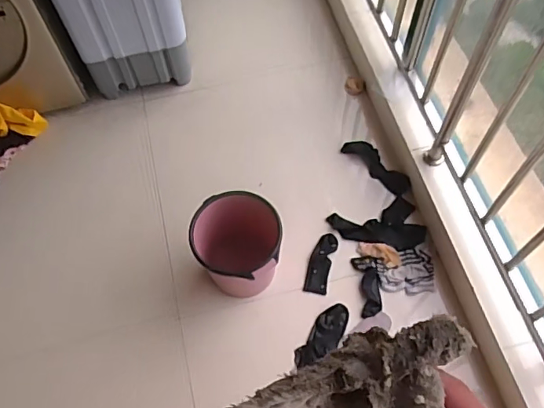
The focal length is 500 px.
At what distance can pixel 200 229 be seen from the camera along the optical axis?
1.204 metres

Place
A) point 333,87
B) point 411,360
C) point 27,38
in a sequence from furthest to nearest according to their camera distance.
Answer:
point 333,87
point 27,38
point 411,360

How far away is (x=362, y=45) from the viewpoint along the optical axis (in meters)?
1.654

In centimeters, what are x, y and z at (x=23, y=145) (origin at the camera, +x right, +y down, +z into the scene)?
(-78.7, -18.5, 158.5)

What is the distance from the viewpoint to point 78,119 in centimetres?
164.0

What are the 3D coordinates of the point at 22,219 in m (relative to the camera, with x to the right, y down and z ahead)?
(-0.755, 0.046, 1.516)

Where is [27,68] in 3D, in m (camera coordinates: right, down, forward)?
(-0.714, -0.395, 1.462)

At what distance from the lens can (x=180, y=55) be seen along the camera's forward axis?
63.90 inches

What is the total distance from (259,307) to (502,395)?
636mm

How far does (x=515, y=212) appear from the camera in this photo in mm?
1352

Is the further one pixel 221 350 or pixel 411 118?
pixel 411 118

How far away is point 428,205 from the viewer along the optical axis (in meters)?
1.395

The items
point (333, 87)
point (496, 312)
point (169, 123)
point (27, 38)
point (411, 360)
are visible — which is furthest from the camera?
point (333, 87)

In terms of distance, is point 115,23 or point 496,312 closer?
point 496,312

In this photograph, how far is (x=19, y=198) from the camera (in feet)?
5.037

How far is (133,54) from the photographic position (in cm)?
152.5

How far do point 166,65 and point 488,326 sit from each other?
1.200m

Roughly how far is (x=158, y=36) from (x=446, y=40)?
31.62 inches

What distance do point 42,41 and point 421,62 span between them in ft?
3.561

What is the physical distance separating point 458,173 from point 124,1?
1.007 m

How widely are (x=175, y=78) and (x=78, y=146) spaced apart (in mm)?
386

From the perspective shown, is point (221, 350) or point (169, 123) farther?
point (169, 123)

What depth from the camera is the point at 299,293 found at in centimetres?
138.4
